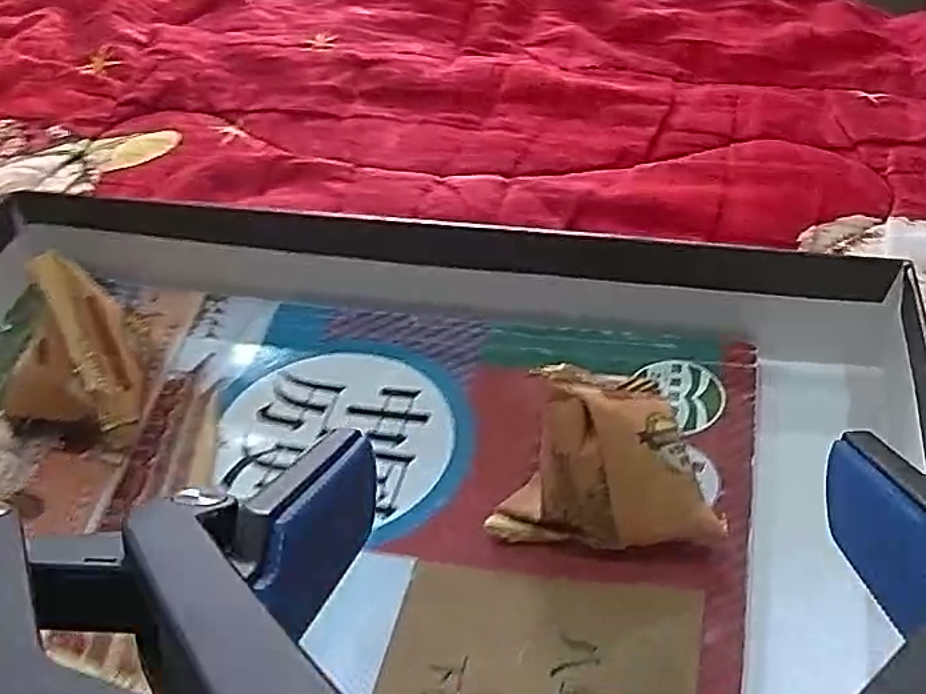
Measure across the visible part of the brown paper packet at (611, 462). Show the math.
True size ≈ 4.3 cm
Endpoints: (604, 549), (618, 378)
Size in the image = √((618 - 604)² + (549 - 378)²) = 172 px
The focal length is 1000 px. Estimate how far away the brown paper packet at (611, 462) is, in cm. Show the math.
Depth = focal length × true size / size in the image = 1000 × 4.3 / 172 = 25.0 cm
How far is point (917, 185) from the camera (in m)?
0.40
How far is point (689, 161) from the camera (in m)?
0.41
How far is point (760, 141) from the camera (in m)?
0.43
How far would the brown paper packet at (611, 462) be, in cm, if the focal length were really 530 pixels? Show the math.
Depth = focal length × true size / size in the image = 530 × 4.3 / 172 = 13.2 cm
